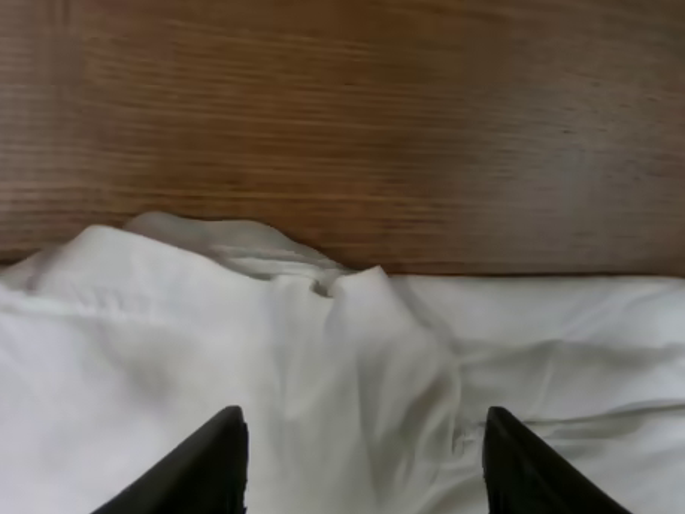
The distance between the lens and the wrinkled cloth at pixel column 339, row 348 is 17.0 cm.
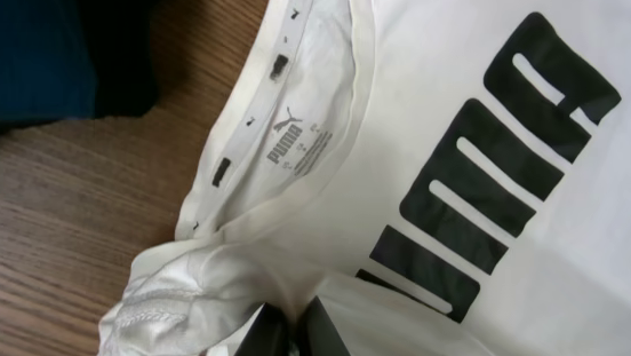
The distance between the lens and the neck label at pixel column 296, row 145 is 19.2 cm.
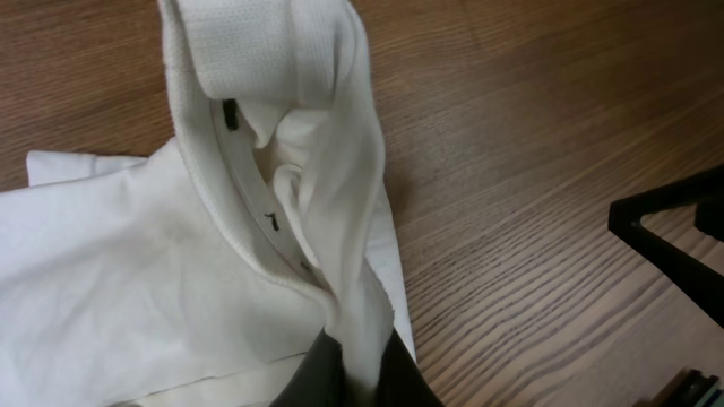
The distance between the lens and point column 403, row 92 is 26.1 cm.
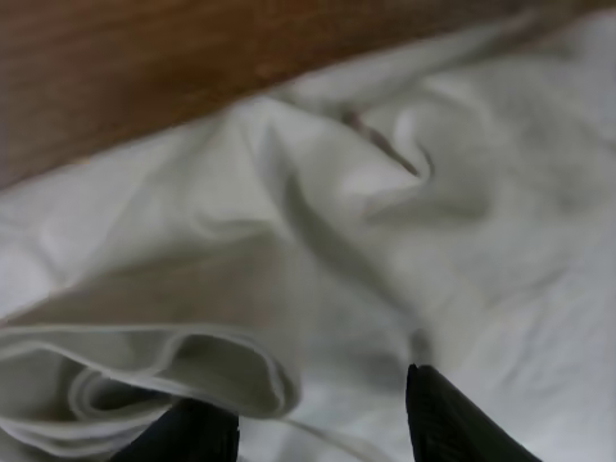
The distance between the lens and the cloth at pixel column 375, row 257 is 12.1 cm.
